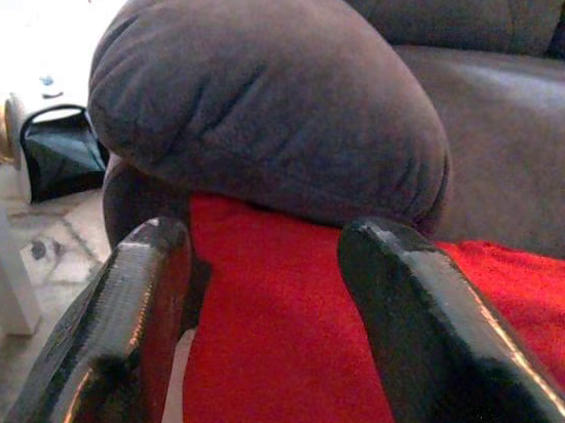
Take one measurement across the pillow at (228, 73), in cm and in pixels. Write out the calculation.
Actual span ~ 22.3 cm
Edges: (101, 41), (442, 128)
Apparent span = sqrt((442 - 101)**2 + (128 - 41)**2) = 352 px
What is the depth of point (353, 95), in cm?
23.3
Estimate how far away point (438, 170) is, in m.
0.260
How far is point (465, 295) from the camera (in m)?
0.065
